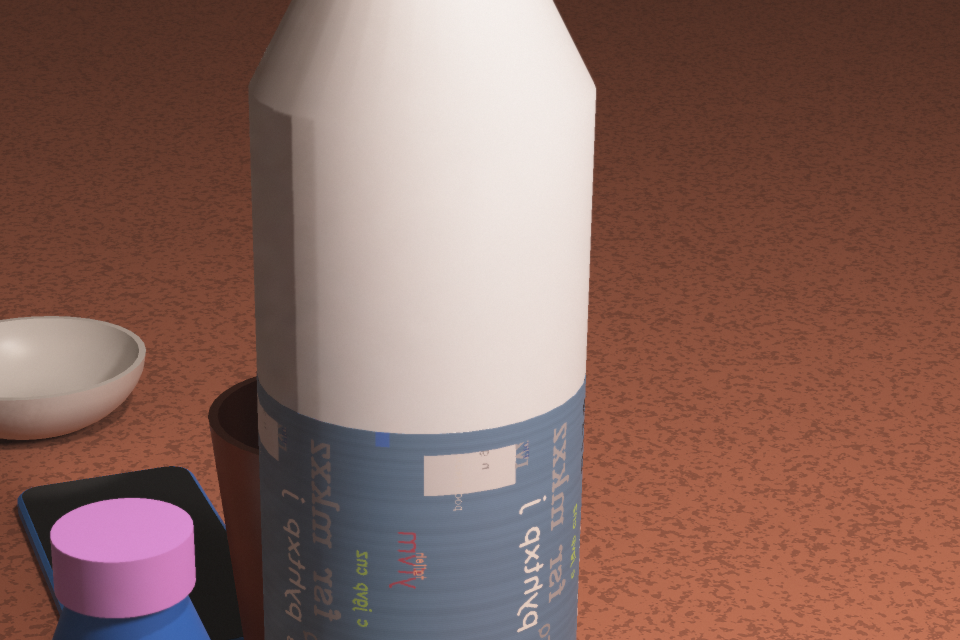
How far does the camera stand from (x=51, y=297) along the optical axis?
1.000m

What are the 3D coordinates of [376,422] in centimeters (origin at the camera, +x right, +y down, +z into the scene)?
(-2.6, 2.5, 46.2)

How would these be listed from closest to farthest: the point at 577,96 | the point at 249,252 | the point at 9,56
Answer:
1. the point at 577,96
2. the point at 249,252
3. the point at 9,56

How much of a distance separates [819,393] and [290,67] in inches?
19.53

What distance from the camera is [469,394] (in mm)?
460

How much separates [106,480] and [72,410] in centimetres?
4.7

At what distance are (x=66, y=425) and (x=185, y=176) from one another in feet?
1.412

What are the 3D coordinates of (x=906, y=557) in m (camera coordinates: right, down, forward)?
(0.168, 0.093, 0.736)

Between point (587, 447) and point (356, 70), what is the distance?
0.414 m

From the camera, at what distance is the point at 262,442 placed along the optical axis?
0.495 meters

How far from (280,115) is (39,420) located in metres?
0.389

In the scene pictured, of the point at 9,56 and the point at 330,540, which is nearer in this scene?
the point at 330,540

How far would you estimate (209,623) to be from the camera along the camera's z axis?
664mm

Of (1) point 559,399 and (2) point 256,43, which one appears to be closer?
(1) point 559,399

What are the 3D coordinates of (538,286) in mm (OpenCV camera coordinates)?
(14, -8, 461)

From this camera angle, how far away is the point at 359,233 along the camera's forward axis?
44.6 centimetres

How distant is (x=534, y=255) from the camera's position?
45.7 cm

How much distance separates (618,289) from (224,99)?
49.3cm

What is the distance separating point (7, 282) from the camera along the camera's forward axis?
1.021m

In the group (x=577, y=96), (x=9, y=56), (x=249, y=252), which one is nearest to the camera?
(x=577, y=96)

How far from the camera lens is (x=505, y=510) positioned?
1.562 feet

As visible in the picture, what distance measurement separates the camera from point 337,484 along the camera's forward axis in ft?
1.549

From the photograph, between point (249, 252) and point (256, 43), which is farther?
point (256, 43)
